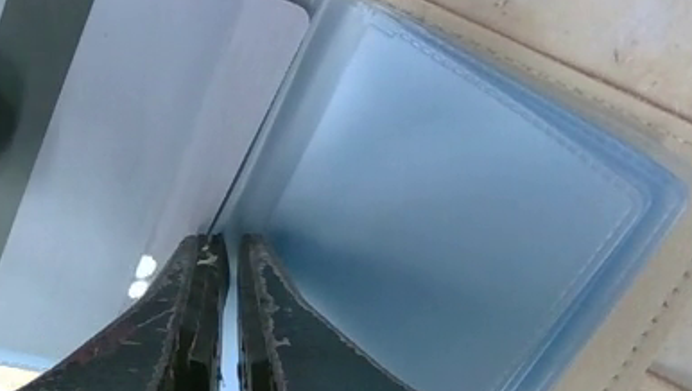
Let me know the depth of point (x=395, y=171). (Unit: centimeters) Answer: Somewhere near 13.8 centimeters.
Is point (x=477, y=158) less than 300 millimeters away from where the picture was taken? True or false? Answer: True.
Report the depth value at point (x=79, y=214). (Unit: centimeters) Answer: 13.7 centimeters, roughly.
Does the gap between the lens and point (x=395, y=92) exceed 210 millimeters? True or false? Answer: False.
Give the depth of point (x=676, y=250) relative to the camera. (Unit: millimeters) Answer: About 134 millimeters.
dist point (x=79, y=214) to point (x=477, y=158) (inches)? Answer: Looks like 2.8 inches.
